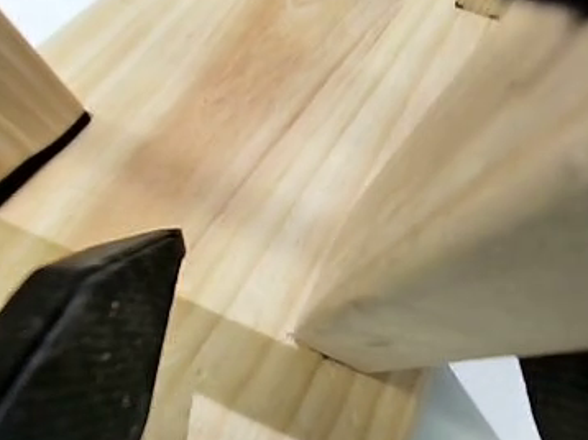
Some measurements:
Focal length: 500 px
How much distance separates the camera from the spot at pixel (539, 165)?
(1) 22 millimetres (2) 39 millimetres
2
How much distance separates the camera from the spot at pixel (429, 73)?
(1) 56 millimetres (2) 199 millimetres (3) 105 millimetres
2
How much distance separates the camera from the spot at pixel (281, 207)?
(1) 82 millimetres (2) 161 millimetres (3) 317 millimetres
2
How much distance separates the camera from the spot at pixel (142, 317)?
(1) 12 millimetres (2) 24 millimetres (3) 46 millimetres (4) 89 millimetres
4
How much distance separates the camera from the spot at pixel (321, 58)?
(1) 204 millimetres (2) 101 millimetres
1
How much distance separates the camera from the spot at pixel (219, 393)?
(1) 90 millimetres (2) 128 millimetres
2
